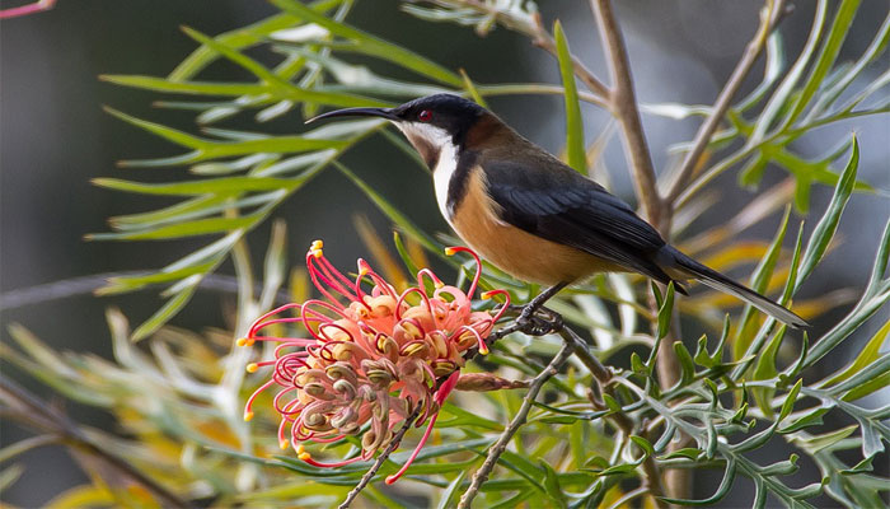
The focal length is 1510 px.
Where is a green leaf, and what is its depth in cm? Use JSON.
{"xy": [201, 185], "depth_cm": 42.9}
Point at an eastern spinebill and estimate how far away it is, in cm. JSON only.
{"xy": [539, 205], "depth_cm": 43.0}
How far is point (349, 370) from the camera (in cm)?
32.4
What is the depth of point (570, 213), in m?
0.429
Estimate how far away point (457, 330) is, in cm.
33.8
